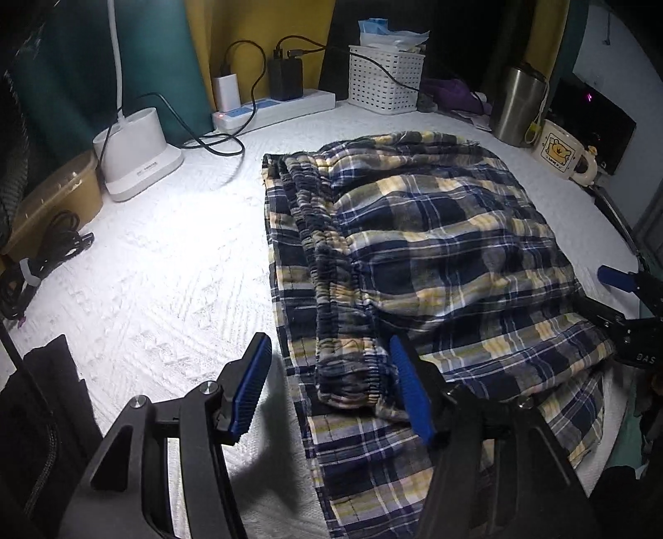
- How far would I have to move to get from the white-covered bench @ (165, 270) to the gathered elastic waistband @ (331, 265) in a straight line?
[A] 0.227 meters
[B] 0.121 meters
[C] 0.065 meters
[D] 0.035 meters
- B
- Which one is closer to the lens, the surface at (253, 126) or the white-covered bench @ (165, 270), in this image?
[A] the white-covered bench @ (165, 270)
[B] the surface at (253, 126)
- A
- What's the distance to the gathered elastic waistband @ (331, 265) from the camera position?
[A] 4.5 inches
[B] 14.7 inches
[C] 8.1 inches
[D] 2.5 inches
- A
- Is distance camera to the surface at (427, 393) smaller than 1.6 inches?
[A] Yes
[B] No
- B
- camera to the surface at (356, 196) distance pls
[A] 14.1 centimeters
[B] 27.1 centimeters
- A
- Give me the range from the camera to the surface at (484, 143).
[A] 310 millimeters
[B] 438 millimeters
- A
